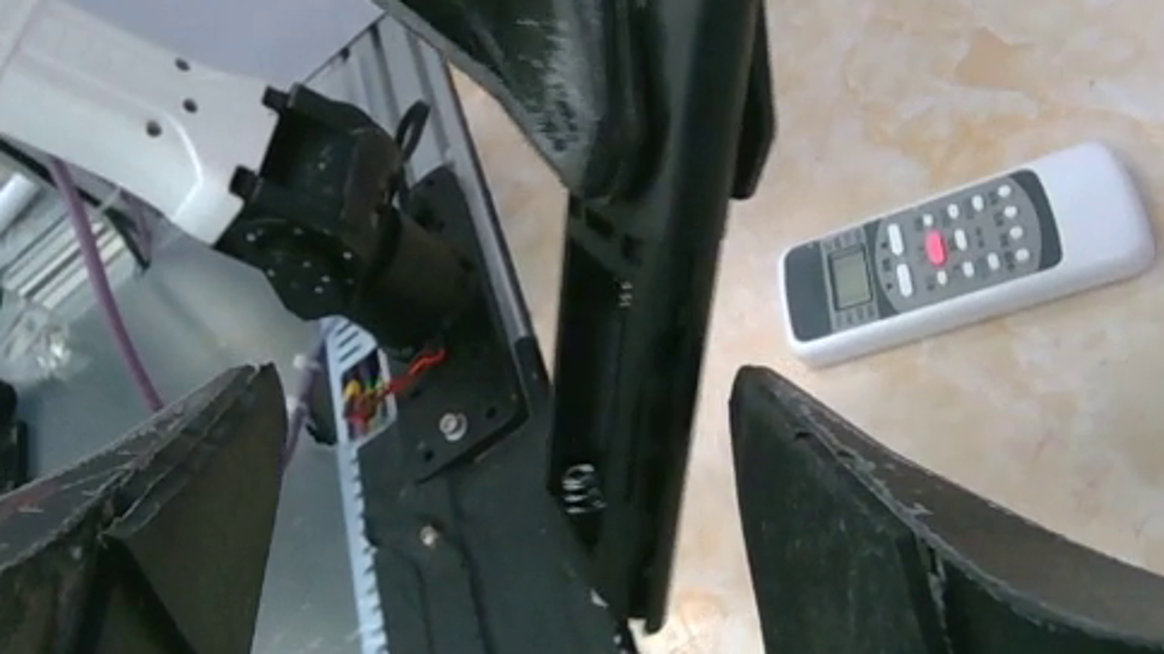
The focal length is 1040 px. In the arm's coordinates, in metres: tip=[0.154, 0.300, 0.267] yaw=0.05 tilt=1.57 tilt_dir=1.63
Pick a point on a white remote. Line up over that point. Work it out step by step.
White remote: pixel (1025, 239)
Going straight down, the gripper lands at: (574, 447)
Offset right in the image ≈ 0.061 m
Offset up in the image ≈ 0.162 m
Image right, in the arm's axes = (cos(yaw), sin(yaw)) = (cos(0.05), sin(0.05)) = (0.999, 0.050)
Image up, in the arm's axes = (-sin(yaw), cos(yaw)) = (-0.050, 0.999)
Move = offset right × image right + offset up × image up = 0.061 × (0.999, 0.050) + 0.162 × (-0.050, 0.999) = (0.053, 0.165) m
Target = tip + move = (0.154, 0.300) + (0.053, 0.165) = (0.207, 0.465) m
Distance to move = √(0.053² + 0.165²) = 0.173 m
Lined up to begin with (within 0.02 m)? 0.173 ≥ 0.02, so no
